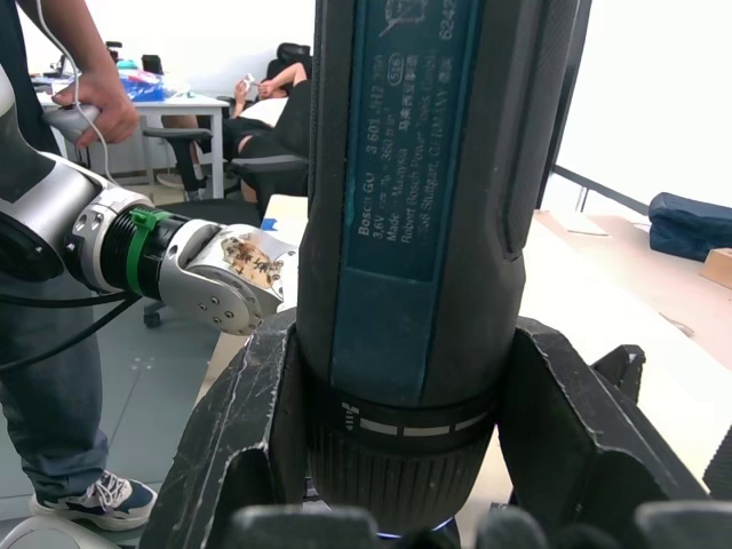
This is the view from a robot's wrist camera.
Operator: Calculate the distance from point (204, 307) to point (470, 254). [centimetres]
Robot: 22.4 cm
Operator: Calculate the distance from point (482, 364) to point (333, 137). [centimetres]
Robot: 4.1 cm
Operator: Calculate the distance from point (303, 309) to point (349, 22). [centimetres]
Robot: 4.3 cm
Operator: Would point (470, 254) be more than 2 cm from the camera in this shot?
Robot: yes
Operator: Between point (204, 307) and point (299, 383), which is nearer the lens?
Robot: point (299, 383)
